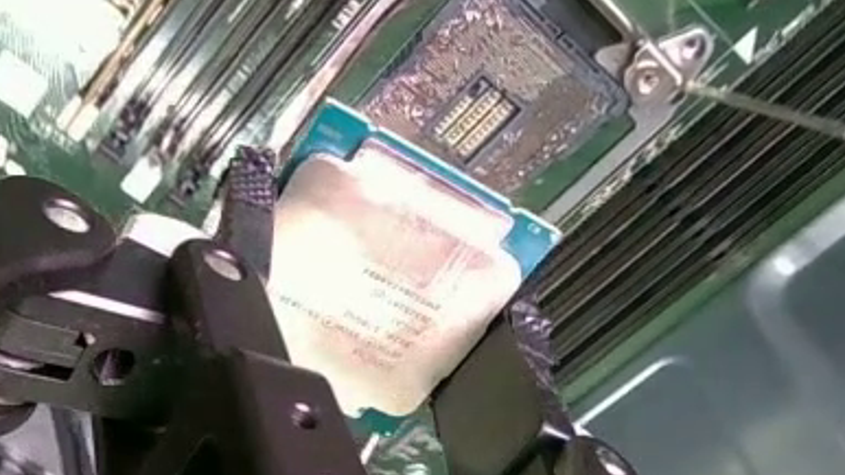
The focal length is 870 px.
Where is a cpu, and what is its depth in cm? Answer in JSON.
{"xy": [417, 272], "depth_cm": 14.2}
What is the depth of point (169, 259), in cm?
11.5
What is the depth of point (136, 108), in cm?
21.7
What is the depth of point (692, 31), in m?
0.206
